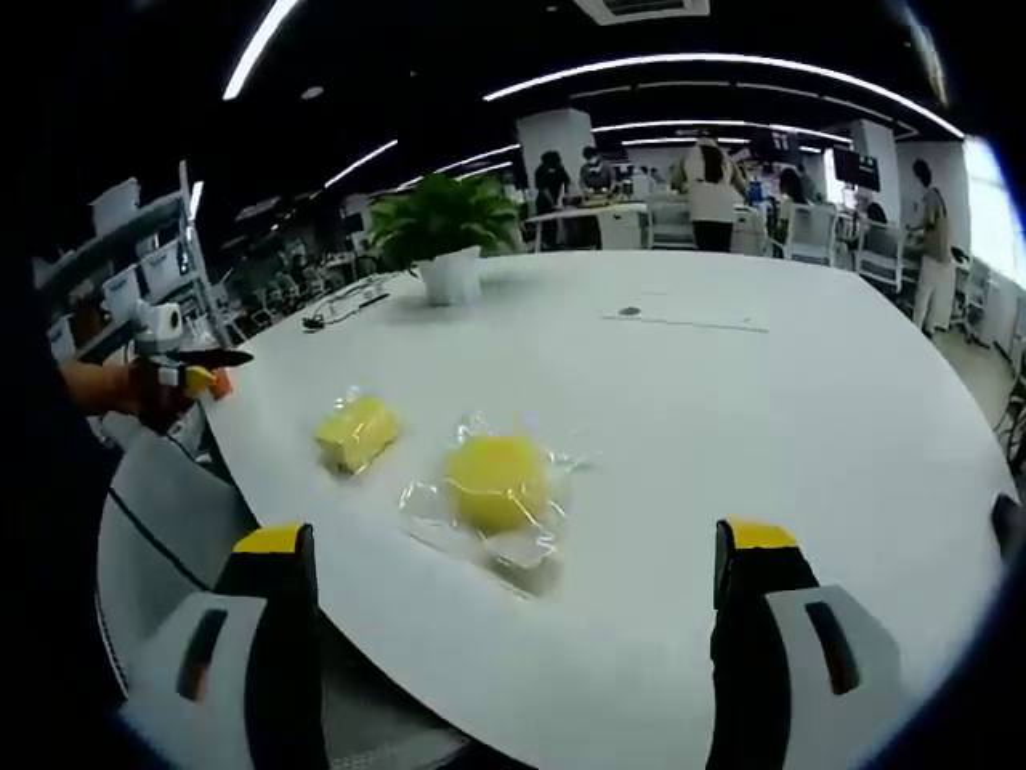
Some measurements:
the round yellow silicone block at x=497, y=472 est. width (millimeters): 73
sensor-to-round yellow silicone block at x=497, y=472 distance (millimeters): 251
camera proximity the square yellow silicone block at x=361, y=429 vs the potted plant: square yellow silicone block
